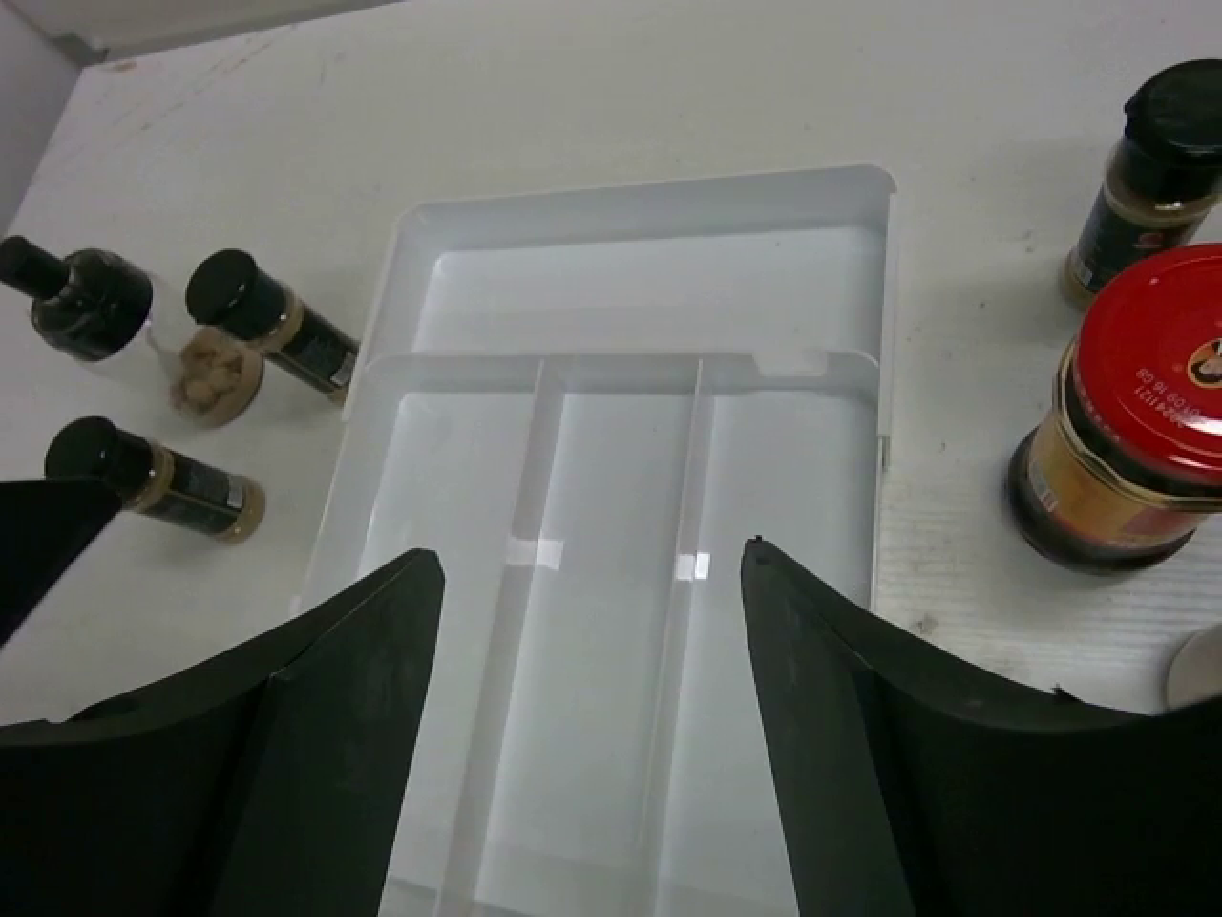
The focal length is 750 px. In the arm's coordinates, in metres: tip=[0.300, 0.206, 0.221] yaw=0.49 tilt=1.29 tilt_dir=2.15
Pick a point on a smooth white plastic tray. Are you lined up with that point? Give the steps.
Smooth white plastic tray: at (617, 383)
Going straight down, the gripper lands at: (752, 679)
Offset right in the image ≈ -0.053 m
Offset up in the image ≈ 0.146 m
Image right, in the arm's axes = (cos(yaw), sin(yaw)) = (cos(0.49), sin(0.49)) = (0.882, 0.471)
Image up, in the arm's axes = (-sin(yaw), cos(yaw)) = (-0.471, 0.882)
Move = offset right · image right + offset up · image up = -0.053 · (0.882, 0.471) + 0.146 · (-0.471, 0.882) = (-0.116, 0.104) m
Target = tip + move = (0.300, 0.206) + (-0.116, 0.104) = (0.184, 0.310) m
Length of the move = √((-0.116)² + 0.104²) = 0.156 m
Lined up (within 0.02 m)? 0.156 ≥ 0.02, so no
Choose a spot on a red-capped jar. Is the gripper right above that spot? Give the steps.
Red-capped jar: at (1114, 482)
Going straight down, the gripper lands at: (752, 679)
Offset right in the image ≈ 0.122 m
Offset up in the image ≈ 0.035 m
Image right, in the arm's axes = (cos(yaw), sin(yaw)) = (cos(0.49), sin(0.49)) = (0.882, 0.471)
Image up, in the arm's axes = (-sin(yaw), cos(yaw)) = (-0.471, 0.882)
Move = offset right · image right + offset up · image up = 0.122 · (0.882, 0.471) + 0.035 · (-0.471, 0.882) = (0.091, 0.088) m
Target = tip + move = (0.300, 0.206) + (0.091, 0.088) = (0.391, 0.294) m
Length of the move = √(0.091² + 0.088²) = 0.127 m
Lined up (within 0.02 m)? 0.127 ≥ 0.02, so no
